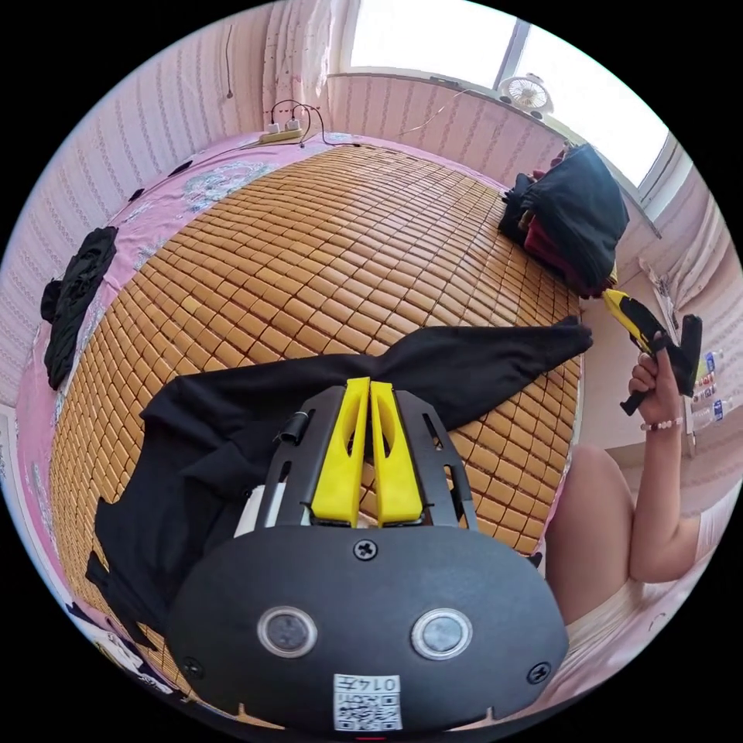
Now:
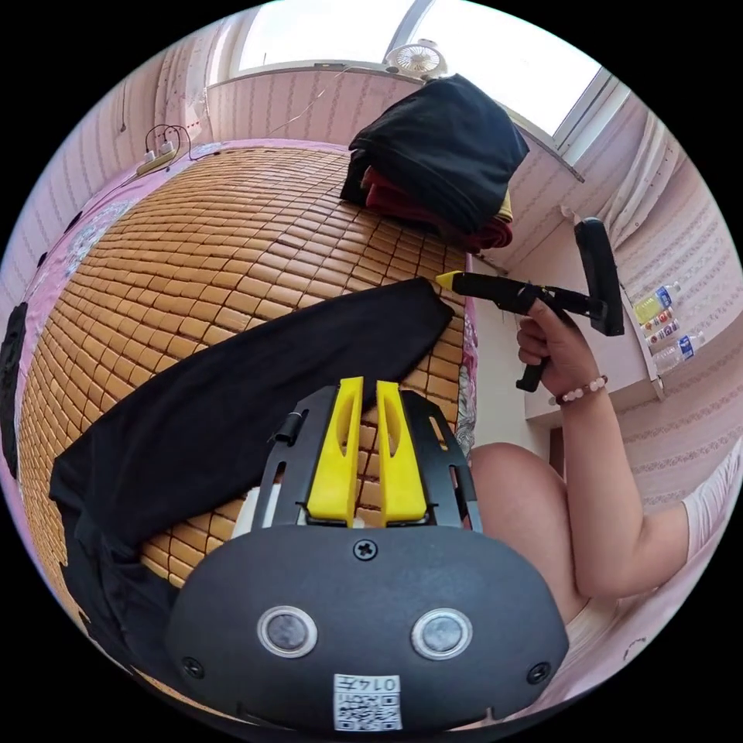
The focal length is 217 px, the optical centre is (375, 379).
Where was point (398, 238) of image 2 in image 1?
[539, 276]
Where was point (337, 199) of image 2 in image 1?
[498, 232]
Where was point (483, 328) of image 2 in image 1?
hidden
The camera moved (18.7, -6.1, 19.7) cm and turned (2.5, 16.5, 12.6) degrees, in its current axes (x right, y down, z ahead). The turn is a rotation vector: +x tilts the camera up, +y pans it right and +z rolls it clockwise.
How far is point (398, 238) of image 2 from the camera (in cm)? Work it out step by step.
In image 1: (539, 276)
Lens distortion: too large to triangulate
Estimated depth ≈ 36.4 cm
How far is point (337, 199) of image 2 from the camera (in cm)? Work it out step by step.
In image 1: (498, 232)
Lens distortion: too large to triangulate
Estimated depth ≈ 37.1 cm
